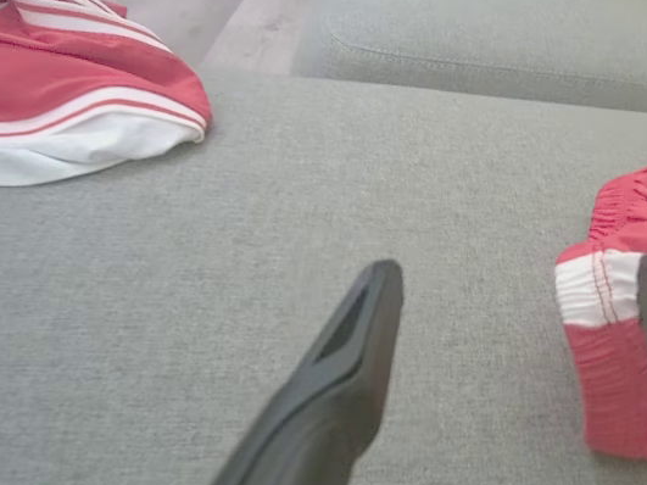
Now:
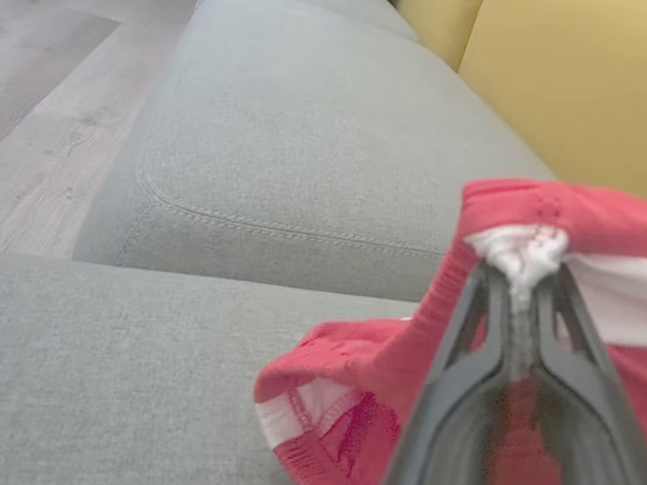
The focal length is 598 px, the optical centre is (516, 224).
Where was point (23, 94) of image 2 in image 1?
[218, 11]
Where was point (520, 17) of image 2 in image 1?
out of view
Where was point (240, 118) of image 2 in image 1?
out of view
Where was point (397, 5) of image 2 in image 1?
out of view
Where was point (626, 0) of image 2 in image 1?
out of view
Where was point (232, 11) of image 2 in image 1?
out of view
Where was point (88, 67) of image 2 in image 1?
out of view
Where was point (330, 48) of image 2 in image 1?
out of view
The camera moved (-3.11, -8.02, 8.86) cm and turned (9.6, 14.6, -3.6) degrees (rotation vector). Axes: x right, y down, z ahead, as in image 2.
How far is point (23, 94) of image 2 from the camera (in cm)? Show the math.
Match in image 1: (218, 11)
Lens distortion: too large to triangulate
Depth ≈ 124.2 cm
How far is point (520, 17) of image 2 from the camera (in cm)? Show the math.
Match in image 1: out of view, so can't triangulate
Depth ≈ 130.4 cm
